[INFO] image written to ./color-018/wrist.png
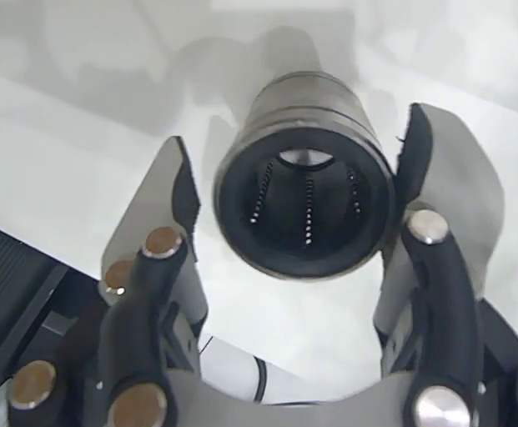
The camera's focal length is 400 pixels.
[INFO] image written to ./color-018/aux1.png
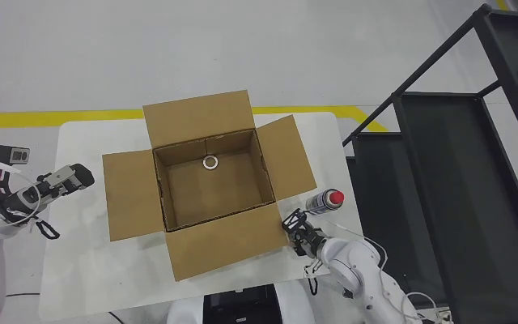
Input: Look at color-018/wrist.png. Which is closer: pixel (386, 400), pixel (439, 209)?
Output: pixel (386, 400)
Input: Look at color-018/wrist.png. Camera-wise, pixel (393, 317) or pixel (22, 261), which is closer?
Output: pixel (393, 317)
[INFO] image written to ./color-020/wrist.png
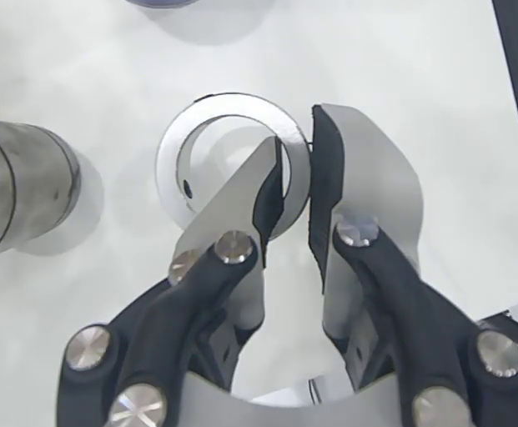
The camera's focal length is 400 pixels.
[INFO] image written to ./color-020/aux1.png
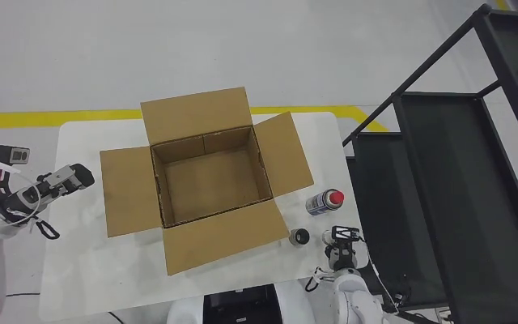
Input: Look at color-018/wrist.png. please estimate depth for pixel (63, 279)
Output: 25.6 inches
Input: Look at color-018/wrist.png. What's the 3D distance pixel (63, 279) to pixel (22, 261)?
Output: 2.6 inches
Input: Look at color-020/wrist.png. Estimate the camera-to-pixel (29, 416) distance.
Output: 8.2 inches
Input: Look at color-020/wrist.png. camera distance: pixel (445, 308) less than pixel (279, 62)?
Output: yes
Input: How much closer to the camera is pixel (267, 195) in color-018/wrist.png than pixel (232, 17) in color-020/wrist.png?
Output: 2.2 inches
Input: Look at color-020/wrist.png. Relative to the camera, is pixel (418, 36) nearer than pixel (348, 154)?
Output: no
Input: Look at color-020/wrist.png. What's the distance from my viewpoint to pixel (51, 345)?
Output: 8.0 inches
